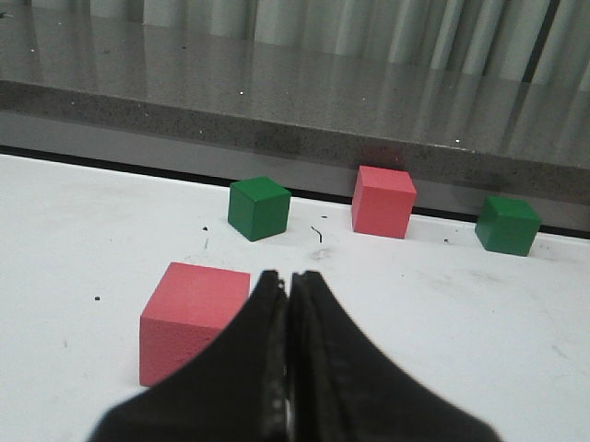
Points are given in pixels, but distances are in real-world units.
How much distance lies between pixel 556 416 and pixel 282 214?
29.5cm

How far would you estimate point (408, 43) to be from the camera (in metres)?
1.117

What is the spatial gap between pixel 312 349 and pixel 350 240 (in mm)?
429

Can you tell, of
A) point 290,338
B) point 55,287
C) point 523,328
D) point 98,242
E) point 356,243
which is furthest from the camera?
point 356,243

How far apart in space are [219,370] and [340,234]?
0.455m

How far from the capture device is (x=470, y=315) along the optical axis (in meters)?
0.418

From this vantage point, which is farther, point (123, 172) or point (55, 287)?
point (123, 172)

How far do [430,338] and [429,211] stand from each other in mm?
242

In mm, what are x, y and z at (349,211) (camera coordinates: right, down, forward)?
(69, 14, 573)

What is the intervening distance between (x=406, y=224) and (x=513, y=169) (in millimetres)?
157

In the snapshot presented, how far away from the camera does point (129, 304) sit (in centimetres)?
37.1

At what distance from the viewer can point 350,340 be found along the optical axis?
0.270ft

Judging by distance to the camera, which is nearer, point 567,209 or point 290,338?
point 290,338

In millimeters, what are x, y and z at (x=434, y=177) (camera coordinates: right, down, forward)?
(174, -29, 567)

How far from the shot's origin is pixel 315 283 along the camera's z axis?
111mm

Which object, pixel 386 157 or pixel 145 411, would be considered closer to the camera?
pixel 145 411

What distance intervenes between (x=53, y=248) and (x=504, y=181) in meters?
0.507

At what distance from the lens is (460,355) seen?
369 mm

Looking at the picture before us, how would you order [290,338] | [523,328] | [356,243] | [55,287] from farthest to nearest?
[356,243]
[523,328]
[55,287]
[290,338]

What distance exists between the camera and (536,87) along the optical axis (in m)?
1.056

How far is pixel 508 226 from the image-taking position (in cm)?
51.3

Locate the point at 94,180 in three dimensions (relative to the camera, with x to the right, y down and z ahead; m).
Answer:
(-0.246, -0.025, 0.557)

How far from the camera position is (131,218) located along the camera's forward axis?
48.9 centimetres
